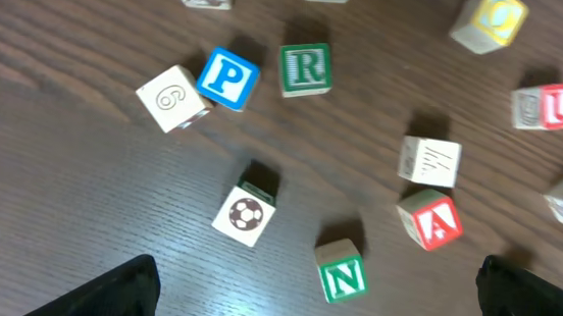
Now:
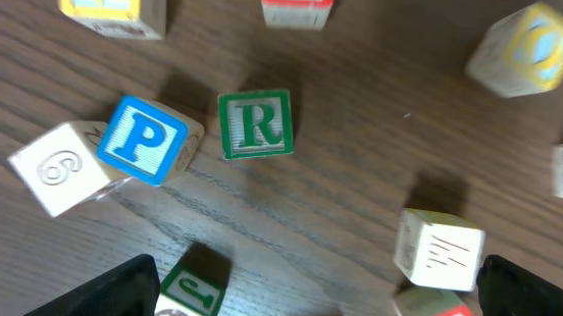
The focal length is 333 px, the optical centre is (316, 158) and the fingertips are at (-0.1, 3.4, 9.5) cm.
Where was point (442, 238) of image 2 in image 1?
[432, 148]
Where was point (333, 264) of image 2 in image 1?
[353, 178]
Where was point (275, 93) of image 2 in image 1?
[319, 46]
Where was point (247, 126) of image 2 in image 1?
[299, 69]
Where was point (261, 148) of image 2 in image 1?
[309, 84]
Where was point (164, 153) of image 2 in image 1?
[242, 87]
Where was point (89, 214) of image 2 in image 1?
[175, 140]
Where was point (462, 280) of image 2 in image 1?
[447, 180]
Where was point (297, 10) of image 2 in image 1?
out of view
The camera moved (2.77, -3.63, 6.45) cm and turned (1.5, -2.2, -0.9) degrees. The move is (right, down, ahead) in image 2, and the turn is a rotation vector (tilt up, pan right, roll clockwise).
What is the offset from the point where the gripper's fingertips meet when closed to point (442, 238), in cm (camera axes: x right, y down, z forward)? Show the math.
Match in image 1: (432, 148)
Lens distortion: small
Corrected for the turn = (432, 148) rotated by (-1.5, 2.2, 0.9) degrees = (447, 159)
Parallax in y = 159 - 238 = -79 px
Pixels from centre = 159 - 158 = 1 px
Depth = (focal length * move down - pixels from centre * move ahead) / parallax = (333 * (-3.63) - 1 * 6.45) / (-79) = (-1208.79 - 6.45) / (-79) = -1215.24 / (-79) = 15.4 cm
Right of the camera = (x - centre x) * depth / focal length = (442 - 316) * 15.4 / 333 = 5.8 cm
Down from the camera = (y - centre y) * depth / focal length = (238 - 158) * 15.4 / 333 = 3.7 cm
Offset = (right, down, depth) - fingertips = (5.8, 3.7, 15.4) - (-0.1, 3.4, 9.5) = (5.9, 0.3, 5.9) cm
Would closing now pinch that exact spot? no
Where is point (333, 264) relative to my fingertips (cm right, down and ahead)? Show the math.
Match in image 1: (353, 178)
Lens distortion: small
Corrected for the turn = (353, 178) rotated by (-1.5, 2.2, 0.9) degrees = (366, 188)
Parallax in y = 188 - 264 = -76 px
Pixels from centre = 188 - 158 = 30 px
Depth = (focal length * move down - pixels from centre * move ahead) / parallax = (333 * (-3.63) - 30 * 6.45) / (-76) = (-1208.79 - 193.5) / (-76) = -1402.29 / (-76) = 18.5 cm
Right of the camera = (x - centre x) * depth / focal length = (333 - 316) * 18.5 / 333 = 0.9 cm
Down from the camera = (y - centre y) * depth / focal length = (264 - 158) * 18.5 / 333 = 5.9 cm
Offset = (right, down, depth) - fingertips = (0.9, 5.9, 18.5) - (-0.1, 3.4, 9.5) = (1.0, 2.5, 9.0) cm
Would closing now pinch that exact spot? no
